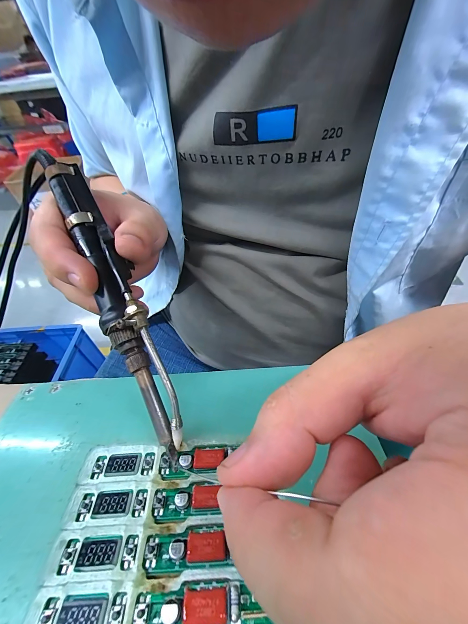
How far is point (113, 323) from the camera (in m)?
0.134
